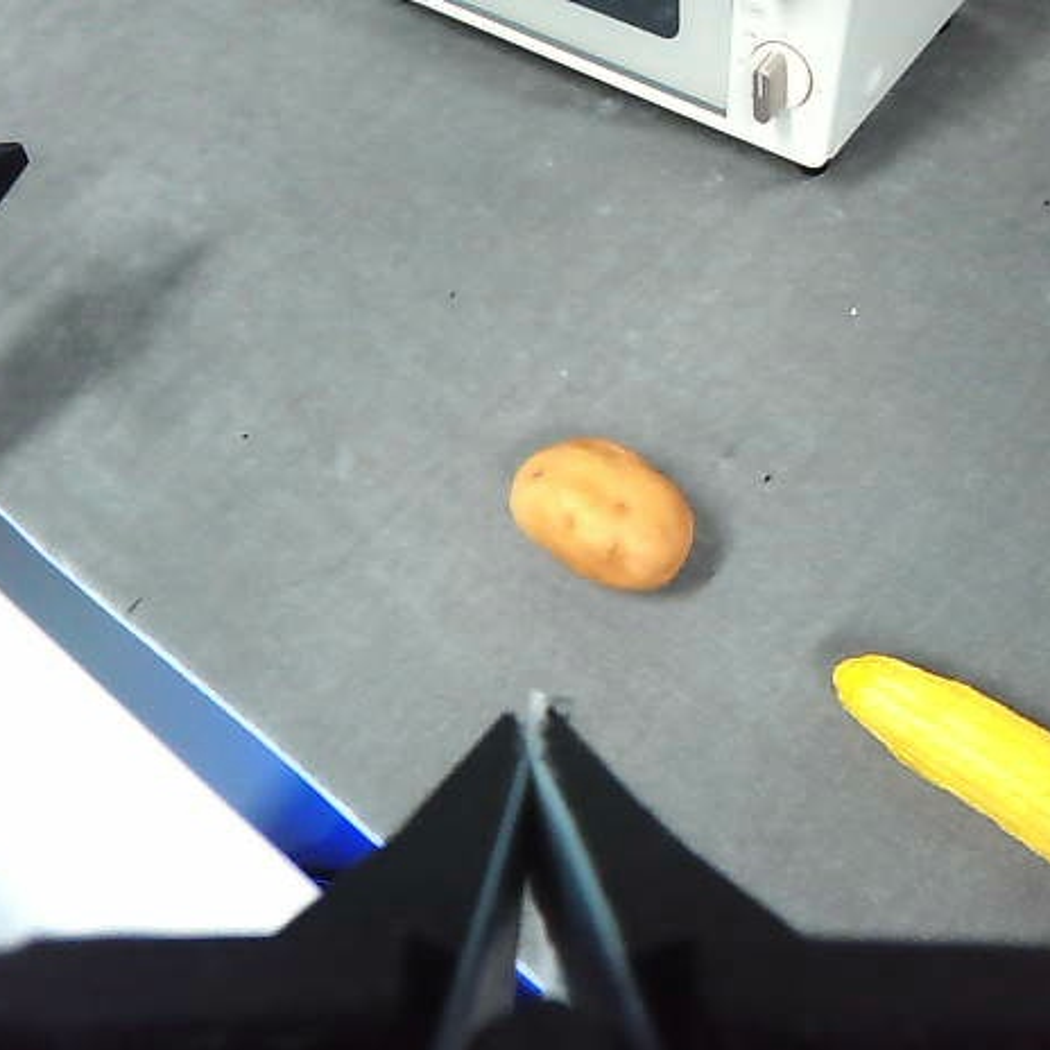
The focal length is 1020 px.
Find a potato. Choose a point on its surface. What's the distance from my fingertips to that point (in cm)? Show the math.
Where the fingertips would meet: pixel (532, 736), depth ≈ 13.4 cm
Potato: pixel (589, 498), depth ≈ 46.2 cm
Forward = object depth - fingertip depth = 46.2 - 13.4 = 32.8 cm
Right of the fingertips ≈ 2.5 cm
Down from the fingertips ≈ -4.4 cm
Total distance = √(forward² + right² + down²) = √(32.8² + 2.5² + (-4.4)²) = 33.2 cm
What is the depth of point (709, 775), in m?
0.451
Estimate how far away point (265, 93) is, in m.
0.689
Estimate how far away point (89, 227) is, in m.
0.649
